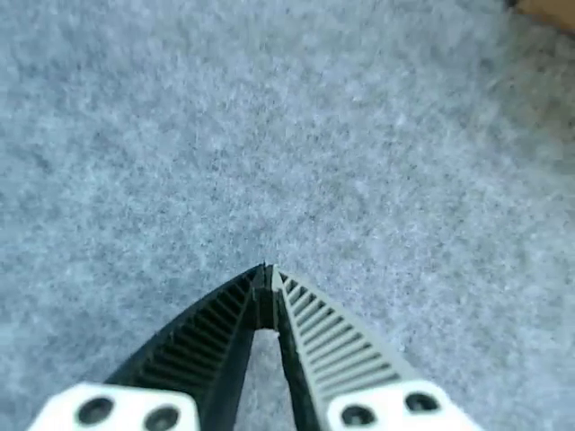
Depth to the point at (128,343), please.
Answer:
12.4 cm
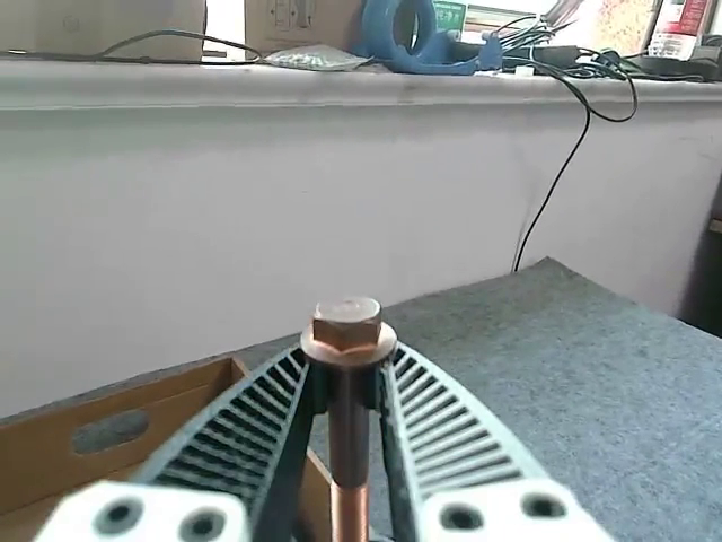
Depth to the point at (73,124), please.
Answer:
35.4 cm
